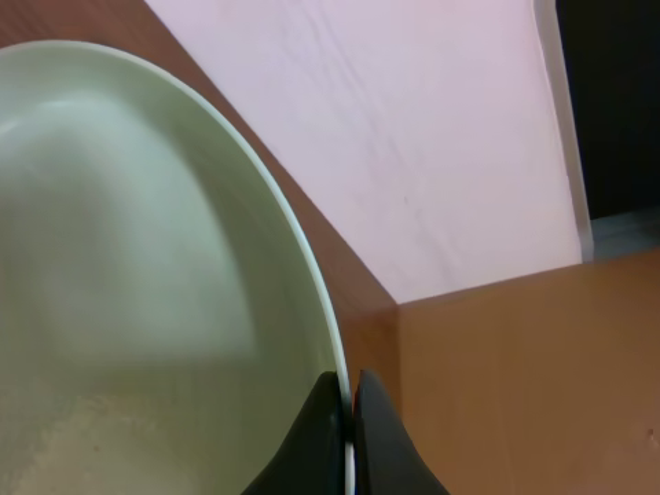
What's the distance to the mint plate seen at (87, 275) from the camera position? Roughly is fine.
14 cm.
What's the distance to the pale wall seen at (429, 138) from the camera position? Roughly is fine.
56 cm.
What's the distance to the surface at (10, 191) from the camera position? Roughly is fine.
14 cm.
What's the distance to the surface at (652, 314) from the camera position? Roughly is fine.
61 cm.
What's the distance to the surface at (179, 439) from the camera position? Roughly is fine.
13 cm.
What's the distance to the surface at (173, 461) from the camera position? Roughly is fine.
13 cm.
